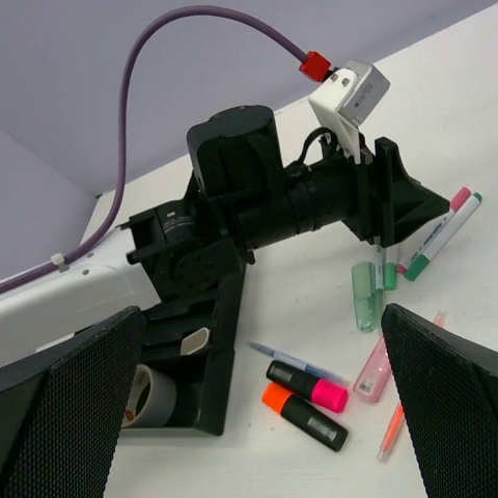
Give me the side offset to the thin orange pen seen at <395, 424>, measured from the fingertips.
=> 0.121 meters right
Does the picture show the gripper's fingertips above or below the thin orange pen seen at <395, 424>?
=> Above
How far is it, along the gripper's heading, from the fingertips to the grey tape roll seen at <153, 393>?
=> Around 0.116 meters
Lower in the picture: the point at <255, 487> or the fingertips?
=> The point at <255, 487>
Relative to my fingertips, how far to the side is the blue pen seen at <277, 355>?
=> 0.014 meters right
